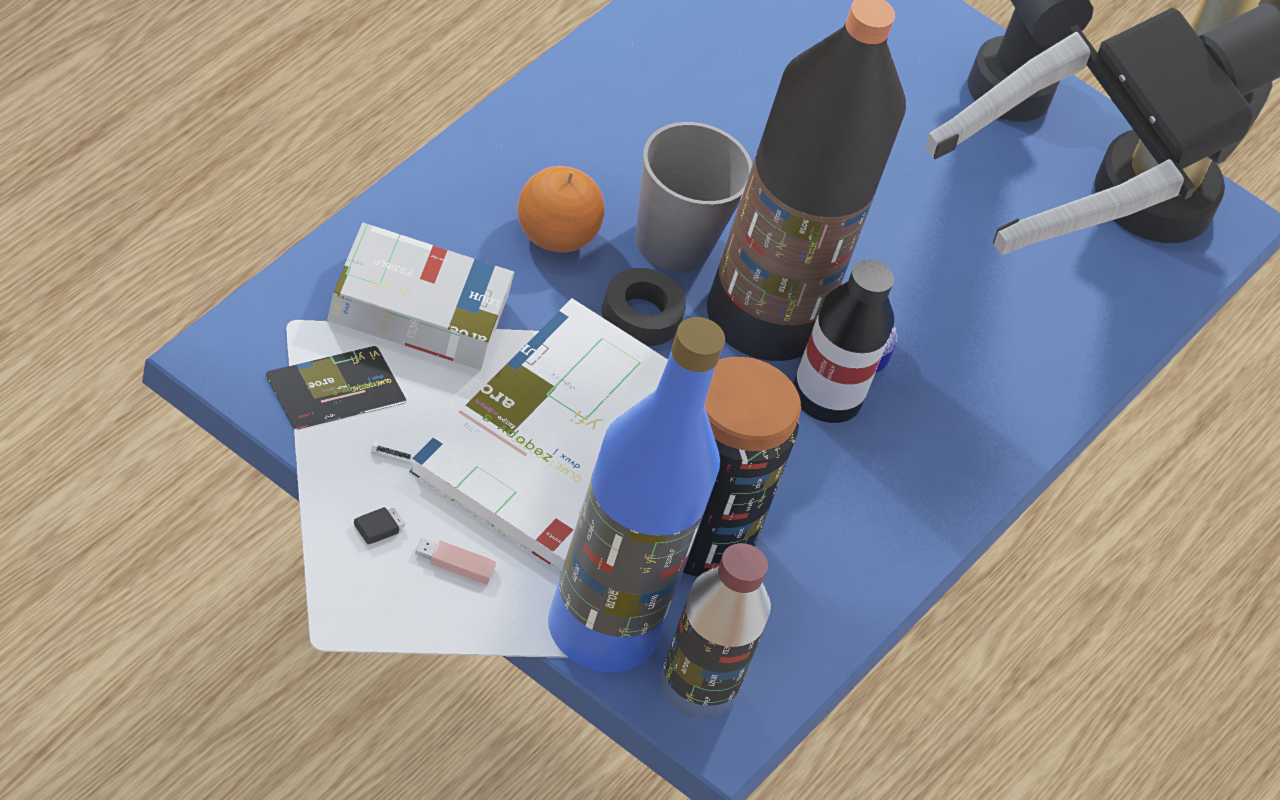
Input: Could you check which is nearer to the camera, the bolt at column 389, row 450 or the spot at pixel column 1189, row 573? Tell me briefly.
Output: The bolt at column 389, row 450, I think.
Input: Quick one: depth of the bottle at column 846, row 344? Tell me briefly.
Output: Its depth is about 2.55 m.
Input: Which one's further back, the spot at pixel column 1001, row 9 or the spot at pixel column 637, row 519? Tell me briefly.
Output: The spot at pixel column 1001, row 9 lies farther out.
